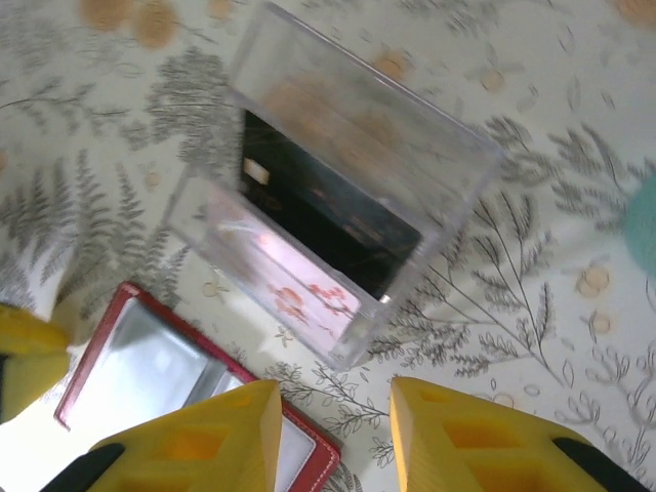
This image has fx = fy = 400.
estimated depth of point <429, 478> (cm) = 6.0
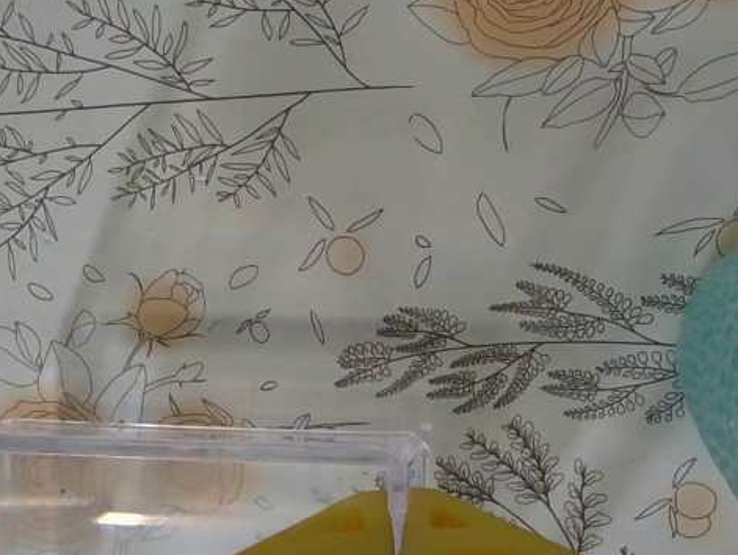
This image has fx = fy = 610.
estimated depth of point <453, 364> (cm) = 14.4
